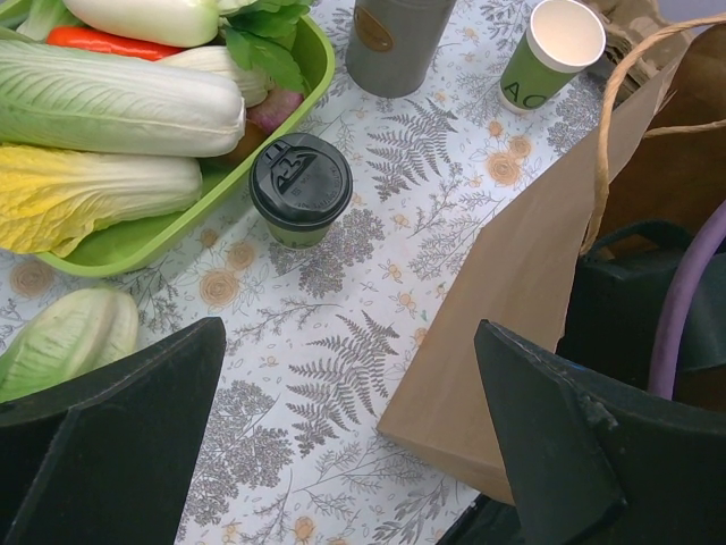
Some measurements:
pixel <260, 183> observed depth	370 mm
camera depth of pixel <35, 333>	351 mm
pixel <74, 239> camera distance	393 mm
